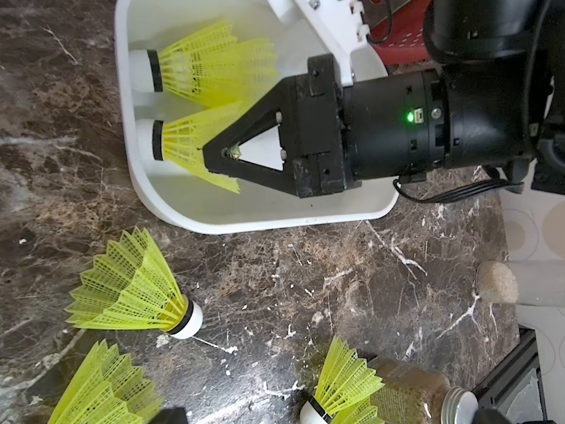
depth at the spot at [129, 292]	8.0in
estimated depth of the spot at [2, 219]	9.0in
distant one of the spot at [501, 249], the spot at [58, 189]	the spot at [501, 249]
